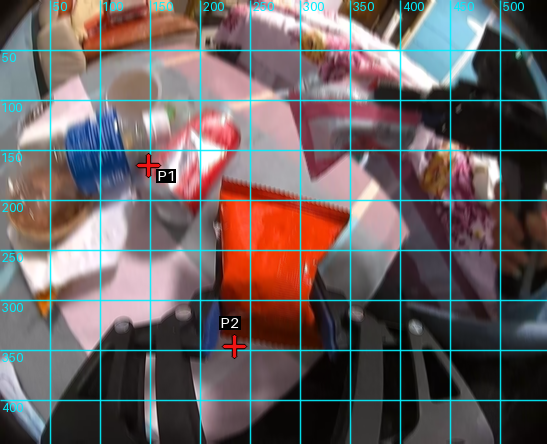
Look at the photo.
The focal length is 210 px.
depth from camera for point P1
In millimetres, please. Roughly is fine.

127 millimeters

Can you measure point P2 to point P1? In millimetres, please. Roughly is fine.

146 millimeters

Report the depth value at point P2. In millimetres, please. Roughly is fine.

138 millimeters

